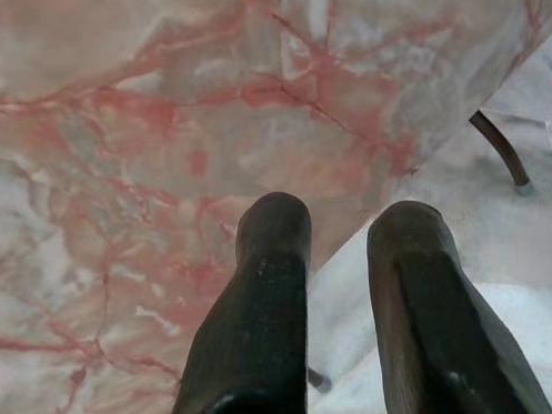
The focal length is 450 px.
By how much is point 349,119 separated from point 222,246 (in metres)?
0.17

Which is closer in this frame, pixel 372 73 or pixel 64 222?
pixel 64 222

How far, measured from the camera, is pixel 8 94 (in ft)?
0.86

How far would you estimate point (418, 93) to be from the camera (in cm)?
46.8

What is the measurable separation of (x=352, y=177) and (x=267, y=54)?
0.638 feet

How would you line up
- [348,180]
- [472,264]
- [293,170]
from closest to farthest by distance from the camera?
[293,170] → [348,180] → [472,264]

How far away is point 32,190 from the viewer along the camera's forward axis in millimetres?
303

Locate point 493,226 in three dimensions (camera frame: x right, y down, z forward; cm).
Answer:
(36.7, 3.4, 73.2)

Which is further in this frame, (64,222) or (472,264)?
(472,264)

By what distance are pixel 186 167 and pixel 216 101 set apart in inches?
2.28

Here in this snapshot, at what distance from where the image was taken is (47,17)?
251 millimetres

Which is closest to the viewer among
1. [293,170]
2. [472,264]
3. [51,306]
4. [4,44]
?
[4,44]

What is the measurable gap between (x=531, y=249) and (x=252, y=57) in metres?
0.58

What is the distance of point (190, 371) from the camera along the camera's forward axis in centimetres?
6.4

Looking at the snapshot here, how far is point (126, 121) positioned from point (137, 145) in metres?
0.02

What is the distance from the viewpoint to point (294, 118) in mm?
394

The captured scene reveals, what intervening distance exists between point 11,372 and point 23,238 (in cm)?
14.3

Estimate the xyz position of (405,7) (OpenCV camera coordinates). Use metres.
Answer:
(0.114, -0.176, 0.388)

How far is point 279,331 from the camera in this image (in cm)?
6.1

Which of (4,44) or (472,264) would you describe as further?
(472,264)

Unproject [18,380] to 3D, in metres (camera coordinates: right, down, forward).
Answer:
(-0.220, 0.148, 0.397)

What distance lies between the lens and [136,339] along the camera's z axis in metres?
0.45

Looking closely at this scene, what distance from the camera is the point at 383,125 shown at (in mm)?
470
